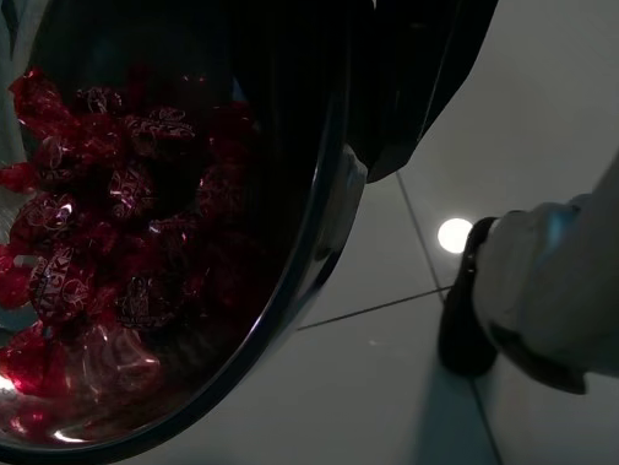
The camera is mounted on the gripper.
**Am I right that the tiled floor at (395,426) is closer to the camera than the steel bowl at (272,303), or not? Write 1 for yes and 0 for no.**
0

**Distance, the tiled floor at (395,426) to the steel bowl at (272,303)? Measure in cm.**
~57.0 centimetres

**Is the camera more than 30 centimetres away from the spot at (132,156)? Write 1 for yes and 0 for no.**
0

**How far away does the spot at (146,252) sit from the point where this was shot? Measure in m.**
~0.139 metres

